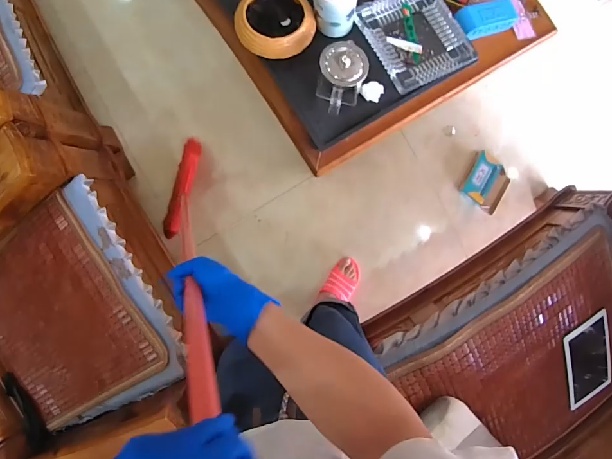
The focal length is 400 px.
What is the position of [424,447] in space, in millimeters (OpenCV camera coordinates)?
(103, 170, 274)

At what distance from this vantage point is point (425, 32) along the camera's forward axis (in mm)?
658

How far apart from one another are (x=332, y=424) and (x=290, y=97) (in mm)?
533

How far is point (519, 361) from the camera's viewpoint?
0.838 metres

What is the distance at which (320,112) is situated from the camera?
2.212 ft

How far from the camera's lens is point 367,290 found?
1242 mm

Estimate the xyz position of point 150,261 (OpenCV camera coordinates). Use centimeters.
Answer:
(-44.3, 9.3, 107.0)

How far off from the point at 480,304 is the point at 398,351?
22.4 centimetres

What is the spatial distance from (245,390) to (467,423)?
1.718 ft

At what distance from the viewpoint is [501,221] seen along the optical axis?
1241mm

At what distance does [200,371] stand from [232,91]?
105.2 centimetres

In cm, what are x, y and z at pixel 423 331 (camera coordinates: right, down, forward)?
(28.1, 22.9, 87.4)

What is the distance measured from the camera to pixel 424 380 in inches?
32.52

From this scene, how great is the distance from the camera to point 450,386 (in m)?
0.834

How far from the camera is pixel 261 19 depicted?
0.642 metres

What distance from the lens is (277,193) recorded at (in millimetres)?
1235

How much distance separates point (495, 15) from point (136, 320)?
100.8cm
